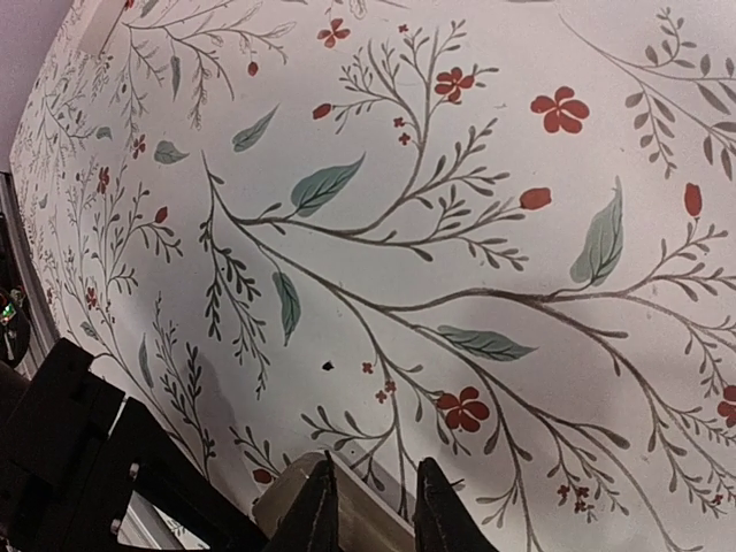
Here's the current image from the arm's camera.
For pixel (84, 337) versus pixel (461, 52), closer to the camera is pixel (461, 52).
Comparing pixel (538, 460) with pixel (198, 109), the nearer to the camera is pixel (538, 460).
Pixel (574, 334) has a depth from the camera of 0.100 metres.
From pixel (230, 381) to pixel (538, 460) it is 0.121 metres.
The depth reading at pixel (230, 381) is 0.153 metres.
